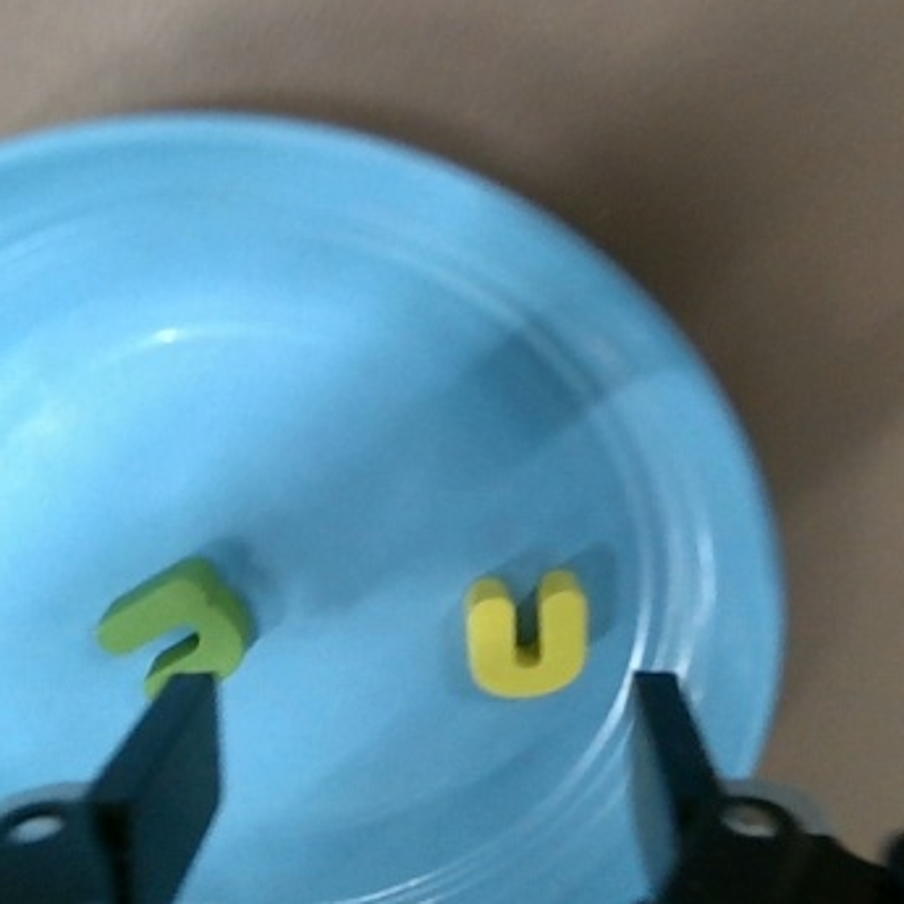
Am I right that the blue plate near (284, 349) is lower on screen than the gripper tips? No
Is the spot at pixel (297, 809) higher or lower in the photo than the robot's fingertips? Lower
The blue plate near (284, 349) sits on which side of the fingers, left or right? Left
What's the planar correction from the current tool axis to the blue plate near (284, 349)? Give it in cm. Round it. 3 centimetres to the left and 6 centimetres up
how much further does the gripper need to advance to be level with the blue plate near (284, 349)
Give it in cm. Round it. Roughly 2 centimetres
